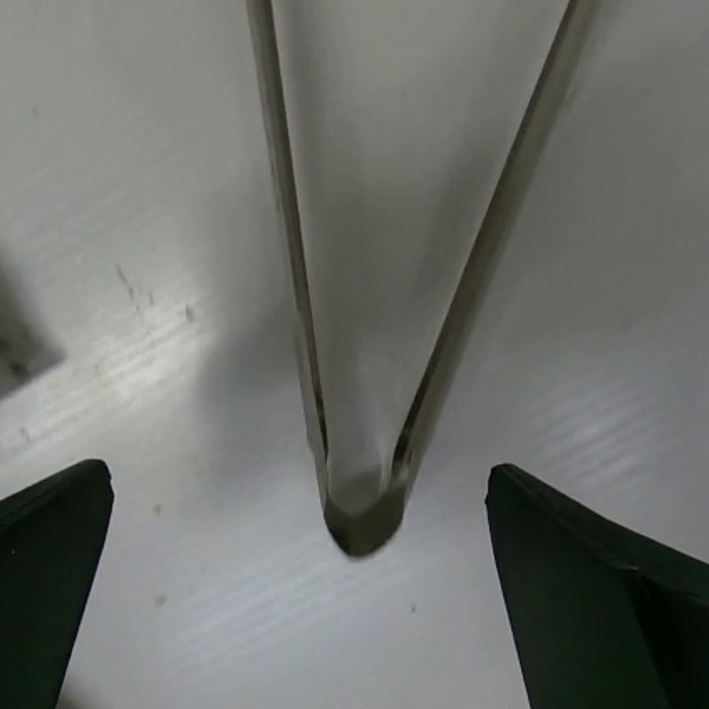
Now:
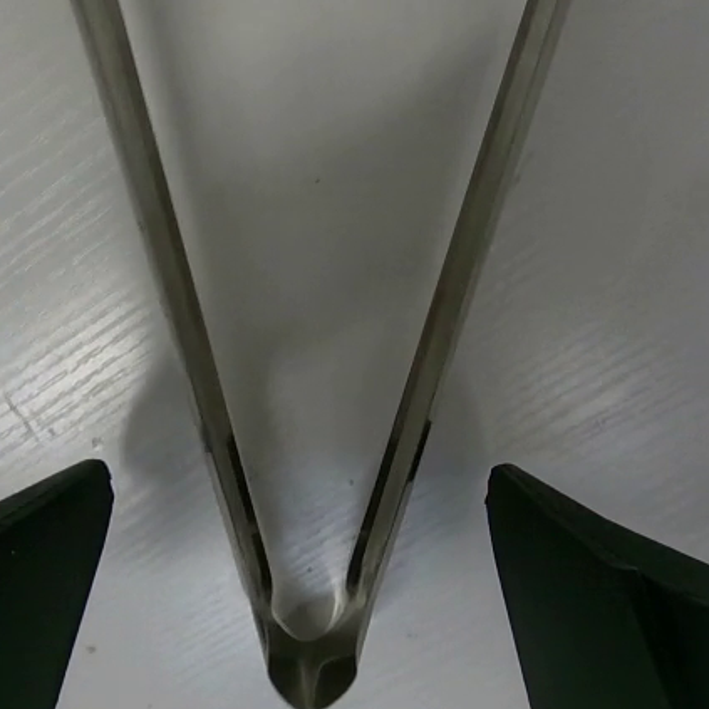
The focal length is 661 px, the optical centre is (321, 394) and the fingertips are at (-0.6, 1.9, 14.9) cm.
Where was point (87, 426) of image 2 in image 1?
[184, 296]
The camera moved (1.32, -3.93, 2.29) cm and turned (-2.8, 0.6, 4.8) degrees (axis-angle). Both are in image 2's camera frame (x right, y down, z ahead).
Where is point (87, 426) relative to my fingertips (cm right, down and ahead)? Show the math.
In image 1: (184, 296)
Lens distortion: small
Without the rotation = (184, 296) rotated by (2.8, -0.6, -4.8) degrees = (166, 275)
Parallax in y = 275 - 426 = -151 px
Pixels from centre = 275 - 394 = -119 px
Depth = (focal length * move down - pixels from centre * move ahead) / parallax = (661 * (-3.93) - (-119) * 2.29) / (-151) = (-2597.73 - (-272.51)) / (-151) = -2325.22 / (-151) = 15.4 cm
Right of the camera = (x - centre x) * depth / focal length = (87 - 321) * 15.4 / 661 = -5.5 cm
Down from the camera = (y - centre y) * depth / focal length = (426 - 394) * 15.4 / 661 = 0.7 cm
From the fingertips = (right, down, depth) - fingertips = (-5.5, 0.7, 15.4) - (-0.6, 1.9, 14.9) = (-4.9, -1.2, 0.5) cm
Would closing now pinch that exact spot? maybe
